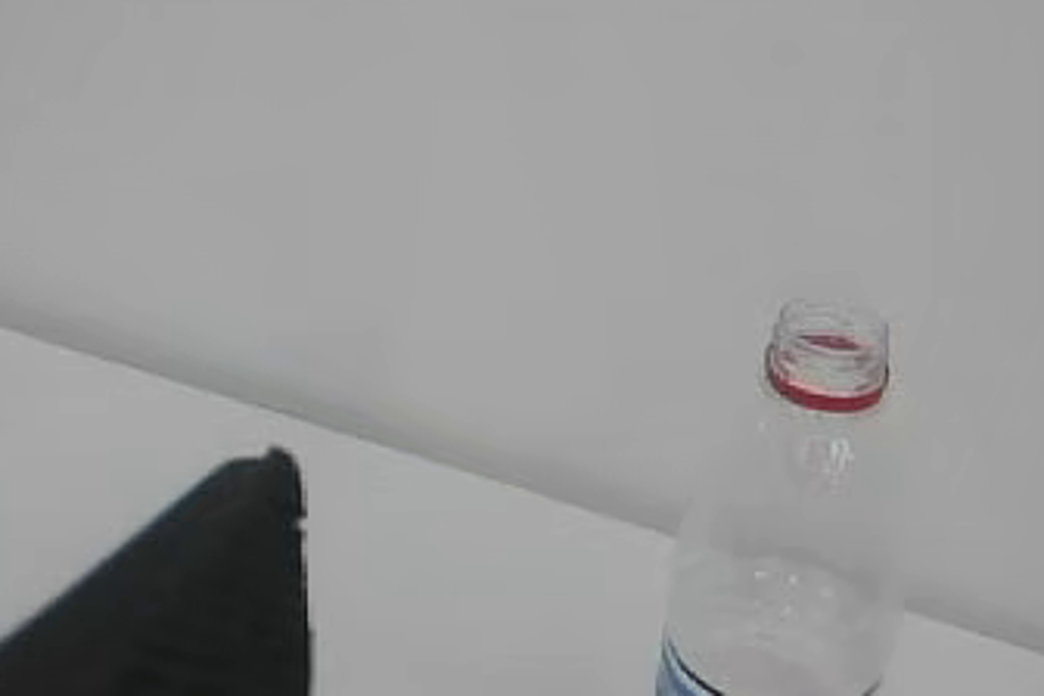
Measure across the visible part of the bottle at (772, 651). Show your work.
Actual size ≈ 6.0 cm
Edge pixels: (663, 635), (887, 669)
Size in the image = √((887 - 663)² + (669 - 635)²) = 227 px
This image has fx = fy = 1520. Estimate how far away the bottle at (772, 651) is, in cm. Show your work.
Distance from the camera = focal length × actual size / size in the image = 1520 × 6.0 / 227 = 40.2 cm
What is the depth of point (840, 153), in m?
0.566
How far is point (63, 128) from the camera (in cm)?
68.2
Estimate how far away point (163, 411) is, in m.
0.671
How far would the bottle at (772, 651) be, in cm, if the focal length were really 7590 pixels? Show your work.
Distance from the camera = focal length × actual size / size in the image = 7590 × 6.0 / 227 = 200.6 cm
